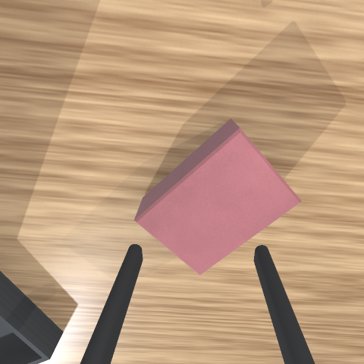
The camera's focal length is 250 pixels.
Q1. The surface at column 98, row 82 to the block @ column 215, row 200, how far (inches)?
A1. 3.5 in.

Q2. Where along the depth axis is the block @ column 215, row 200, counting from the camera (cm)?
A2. 13.1 cm.

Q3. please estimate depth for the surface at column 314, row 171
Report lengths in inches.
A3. 6.1 in.

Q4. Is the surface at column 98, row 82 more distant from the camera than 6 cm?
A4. Yes.

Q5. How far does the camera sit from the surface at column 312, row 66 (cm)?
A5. 13.3 cm.

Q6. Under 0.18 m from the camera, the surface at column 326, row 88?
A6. Yes.

